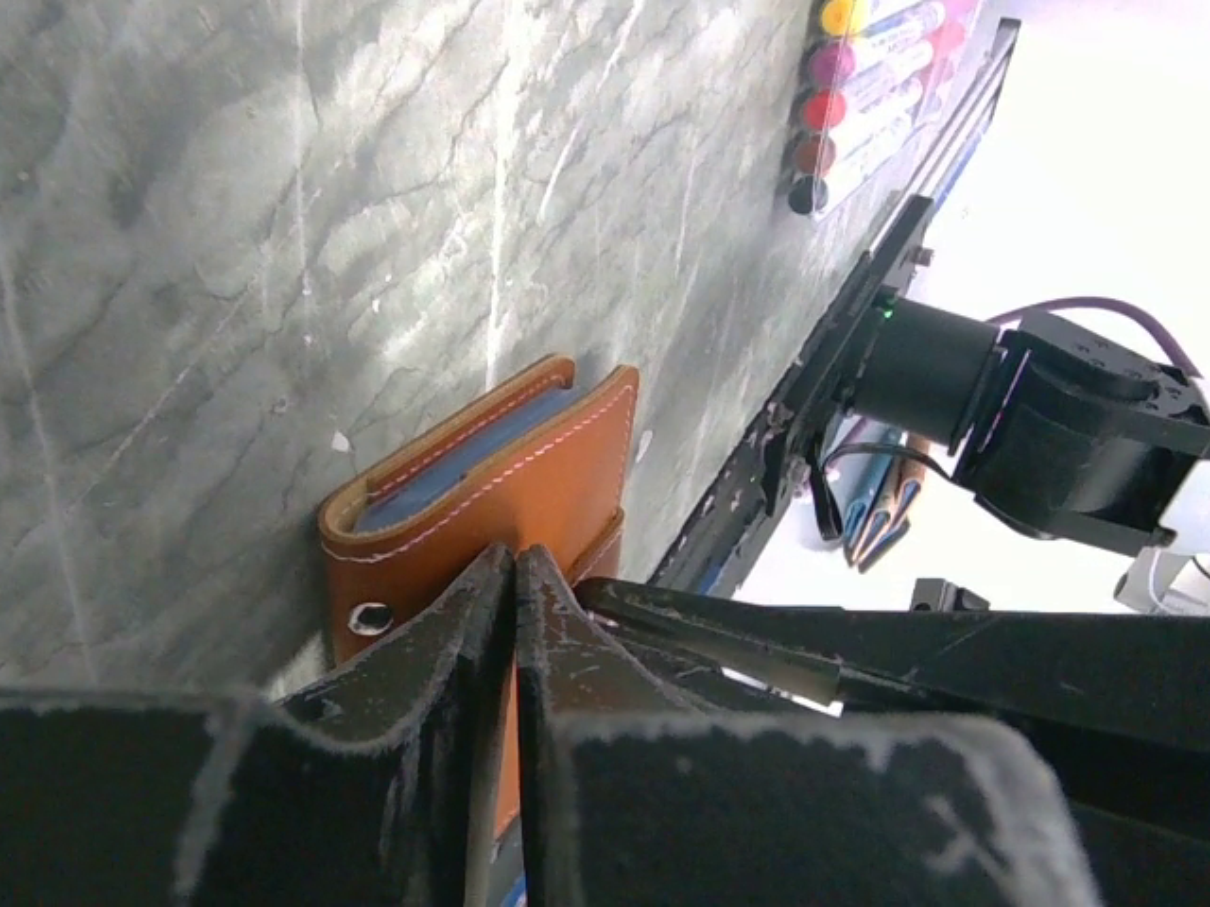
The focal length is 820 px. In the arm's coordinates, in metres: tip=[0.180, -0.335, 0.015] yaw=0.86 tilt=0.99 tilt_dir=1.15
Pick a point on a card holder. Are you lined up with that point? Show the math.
Card holder: pixel (505, 477)
Spot straight below the gripper: (443, 522)
Offset right in the image ≈ 0.003 m
Offset up in the image ≈ 0.015 m
Image right, in the arm's axes = (cos(yaw), sin(yaw)) = (cos(0.86), sin(0.86)) = (0.652, 0.758)
Image up, in the arm's axes = (-sin(yaw), cos(yaw)) = (-0.758, 0.652)
Move = offset right × image right + offset up × image up = 0.003 × (0.652, 0.758) + 0.015 × (-0.758, 0.652) = (-0.009, 0.012) m
Goal = tip + move = (0.180, -0.335) + (-0.009, 0.012) = (0.171, -0.323) m
Distance to move = √((-0.009)² + 0.012²) = 0.015 m
Lined up (within 0.02 m)? 0.015 < 0.02, so yes
